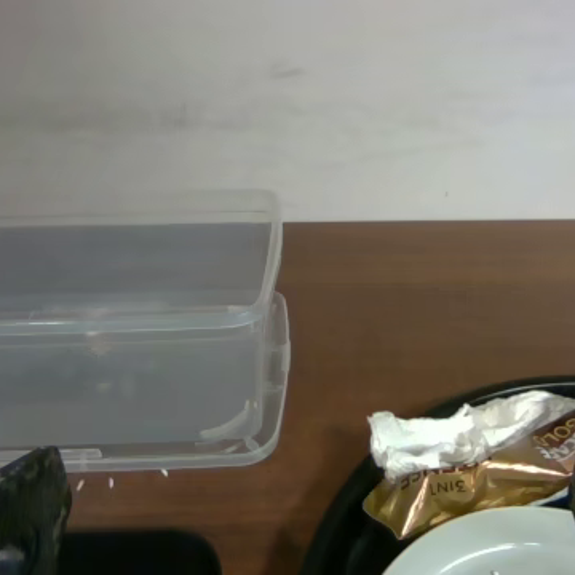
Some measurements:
Advancing 4 cm: do the gripper fingertips pass the shallow black tray at (356,548)? Write 1 for yes and 0 for no.
Answer:
0
State whether the fingertips appear to the right or left of the plate at (511,540) in the image.
Answer:
Left.
Does forward motion of 20 cm put the gripper's fingertips on the far side of the point level with the plate at (511,540)? Write 1 for yes and 0 for no.
Answer:
1
Someone wants to drag the shallow black tray at (356,548) to the plate at (511,540). Do they drag it right or left in the picture?
Answer:
Right.
